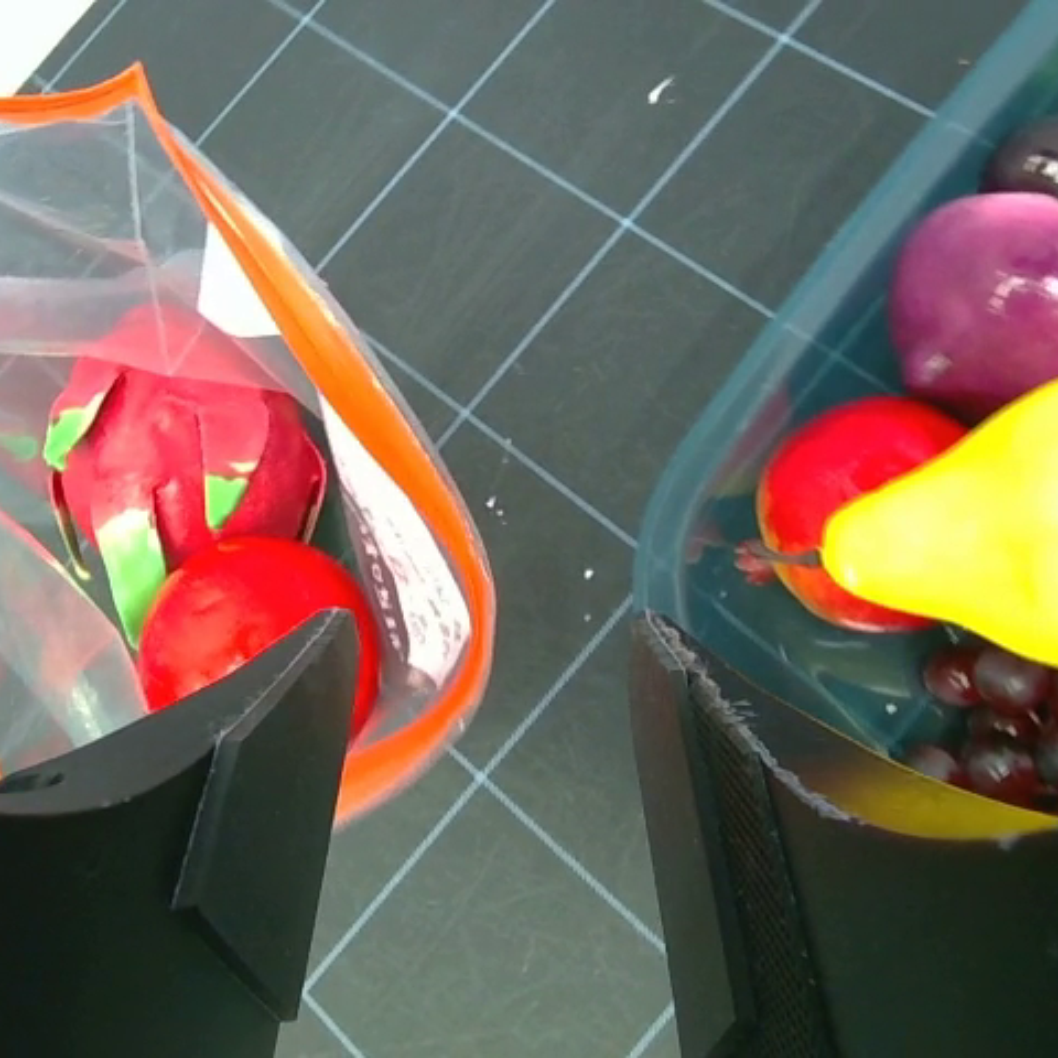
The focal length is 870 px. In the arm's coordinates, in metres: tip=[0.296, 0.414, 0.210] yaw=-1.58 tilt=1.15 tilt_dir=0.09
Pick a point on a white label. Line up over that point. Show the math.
White label: pixel (400, 541)
Where the gripper would land: (604, 703)
Error right in the picture ≈ -0.032 m
Error up in the picture ≈ 0.029 m
Picture right, in the arm's axes = (cos(yaw), sin(yaw)) = (cos(-1.58), sin(-1.58)) = (-0.009, -1.000)
Picture up, in the arm's axes = (-sin(yaw), cos(yaw)) = (1.000, -0.009)
Move = error right × picture right + error up × picture up = -0.032 × (-0.009, -1.000) + 0.029 × (1.000, -0.009) = (0.029, 0.032) m
Target = tip + move = (0.296, 0.414) + (0.029, 0.032) = (0.325, 0.446) m
Length of the move = √(0.029² + 0.032²) = 0.043 m
Lined up already (within 0.02 m)? 0.043 ≥ 0.02, so no
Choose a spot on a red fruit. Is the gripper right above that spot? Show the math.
Red fruit: pixel (239, 596)
Where the gripper would land: (604, 703)
Error right in the picture ≈ -0.103 m
Error up in the picture ≈ 0.027 m
Picture right, in the arm's axes = (cos(yaw), sin(yaw)) = (cos(-1.58), sin(-1.58)) = (-0.009, -1.000)
Picture up, in the arm's axes = (-sin(yaw), cos(yaw)) = (1.000, -0.009)
Move = error right × picture right + error up × picture up = -0.103 × (-0.009, -1.000) + 0.027 × (1.000, -0.009) = (0.028, 0.103) m
Target = tip + move = (0.296, 0.414) + (0.028, 0.103) = (0.324, 0.517) m
Length of the move = √(0.028² + 0.103²) = 0.107 m
Lined up (within 0.02 m)? 0.107 ≥ 0.02, so no
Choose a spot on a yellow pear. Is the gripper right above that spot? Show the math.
Yellow pear: pixel (1052, 534)
Where the gripper would land: (604, 703)
Error right in the picture ≈ 0.114 m
Error up in the picture ≈ 0.027 m
Picture right, in the arm's axes = (cos(yaw), sin(yaw)) = (cos(-1.58), sin(-1.58)) = (-0.009, -1.000)
Picture up, in the arm's axes = (-sin(yaw), cos(yaw)) = (1.000, -0.009)
Move = error right × picture right + error up × picture up = 0.114 × (-0.009, -1.000) + 0.027 × (1.000, -0.009) = (0.026, -0.114) m
Target = tip + move = (0.296, 0.414) + (0.026, -0.114) = (0.322, 0.300) m
Length of the move = √(0.026² + (-0.114)²) = 0.117 m
Lined up (within 0.02 m)? 0.117 ≥ 0.02, so no
